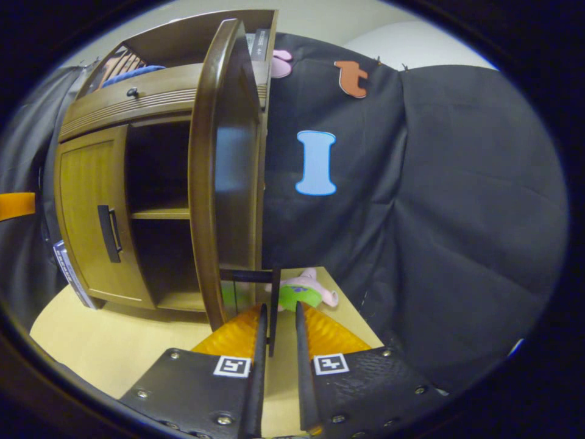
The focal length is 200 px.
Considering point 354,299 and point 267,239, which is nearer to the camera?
point 267,239

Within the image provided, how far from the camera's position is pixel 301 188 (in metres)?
0.81

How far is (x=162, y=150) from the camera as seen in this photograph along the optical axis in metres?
0.50

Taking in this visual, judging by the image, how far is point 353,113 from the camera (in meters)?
0.73

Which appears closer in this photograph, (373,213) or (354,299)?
(373,213)

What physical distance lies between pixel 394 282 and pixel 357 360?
1.06 meters

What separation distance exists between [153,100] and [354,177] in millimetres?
791

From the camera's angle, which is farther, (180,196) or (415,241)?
(415,241)

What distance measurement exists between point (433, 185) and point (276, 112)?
733 millimetres

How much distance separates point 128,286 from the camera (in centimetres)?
35.9

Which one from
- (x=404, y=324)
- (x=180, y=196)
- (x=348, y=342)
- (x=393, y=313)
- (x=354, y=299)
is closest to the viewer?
(x=348, y=342)

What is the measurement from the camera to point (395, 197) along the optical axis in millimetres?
855

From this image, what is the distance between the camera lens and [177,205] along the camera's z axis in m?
0.40

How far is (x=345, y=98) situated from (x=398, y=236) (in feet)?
2.58

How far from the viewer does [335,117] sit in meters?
0.73

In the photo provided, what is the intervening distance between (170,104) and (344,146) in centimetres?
70.1

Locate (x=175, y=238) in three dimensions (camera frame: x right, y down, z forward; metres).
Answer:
(-0.479, 0.087, 0.689)

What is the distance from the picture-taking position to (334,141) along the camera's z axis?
763 millimetres

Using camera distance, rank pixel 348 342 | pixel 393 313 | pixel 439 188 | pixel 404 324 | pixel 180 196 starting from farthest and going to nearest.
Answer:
pixel 393 313 > pixel 404 324 > pixel 439 188 > pixel 180 196 > pixel 348 342

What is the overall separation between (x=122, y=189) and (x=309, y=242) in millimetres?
766

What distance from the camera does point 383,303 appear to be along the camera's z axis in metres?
0.97

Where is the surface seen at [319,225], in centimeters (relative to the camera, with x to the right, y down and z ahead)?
(12.0, 3.2, 86.8)

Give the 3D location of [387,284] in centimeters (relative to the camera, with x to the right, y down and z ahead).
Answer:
(55.1, 41.3, 96.4)
